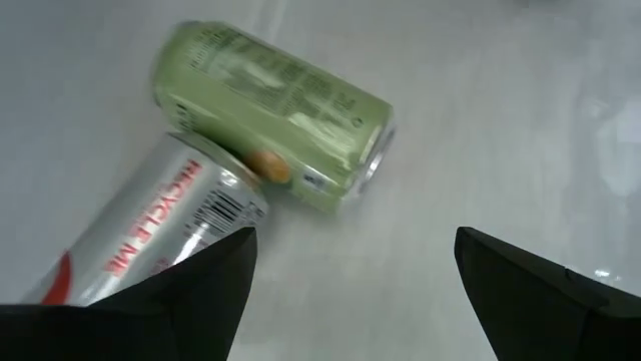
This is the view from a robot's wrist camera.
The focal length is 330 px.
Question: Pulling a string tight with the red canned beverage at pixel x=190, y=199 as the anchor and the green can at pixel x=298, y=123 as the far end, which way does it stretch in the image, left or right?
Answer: right

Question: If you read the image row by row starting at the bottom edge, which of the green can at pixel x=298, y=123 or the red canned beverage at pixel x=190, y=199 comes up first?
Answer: the red canned beverage

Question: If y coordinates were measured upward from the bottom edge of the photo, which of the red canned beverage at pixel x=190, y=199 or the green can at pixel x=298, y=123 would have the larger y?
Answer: the green can

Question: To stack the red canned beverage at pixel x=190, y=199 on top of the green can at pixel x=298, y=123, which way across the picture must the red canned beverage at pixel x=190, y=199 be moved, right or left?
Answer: right

